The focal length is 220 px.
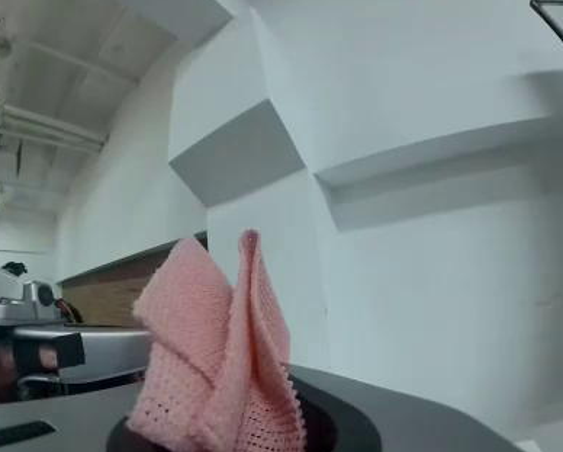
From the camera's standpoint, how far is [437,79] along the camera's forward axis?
1.491ft

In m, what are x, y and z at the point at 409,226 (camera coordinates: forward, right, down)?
(0.588, 0.367, -0.006)

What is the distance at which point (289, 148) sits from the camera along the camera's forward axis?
21.84 inches

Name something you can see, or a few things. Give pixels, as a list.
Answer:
- folded cloth (218, 372)

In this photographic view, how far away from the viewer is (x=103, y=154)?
5.902 ft

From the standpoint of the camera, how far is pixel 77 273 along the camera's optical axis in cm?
196.8

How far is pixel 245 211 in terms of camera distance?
0.661 m

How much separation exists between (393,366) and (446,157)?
61.3cm

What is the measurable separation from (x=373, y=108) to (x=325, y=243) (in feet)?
1.235

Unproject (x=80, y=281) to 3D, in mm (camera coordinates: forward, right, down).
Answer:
(2317, -2833, 714)

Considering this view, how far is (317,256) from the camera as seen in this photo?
1.722ft

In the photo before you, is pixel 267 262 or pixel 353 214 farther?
pixel 353 214

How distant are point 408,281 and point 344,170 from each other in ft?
1.163

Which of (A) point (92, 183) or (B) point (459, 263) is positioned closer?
(B) point (459, 263)

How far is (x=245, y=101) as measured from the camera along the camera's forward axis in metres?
0.517

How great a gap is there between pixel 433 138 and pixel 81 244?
3.009 metres

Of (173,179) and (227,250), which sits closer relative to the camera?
(227,250)

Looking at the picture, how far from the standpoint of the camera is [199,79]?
2.147 ft
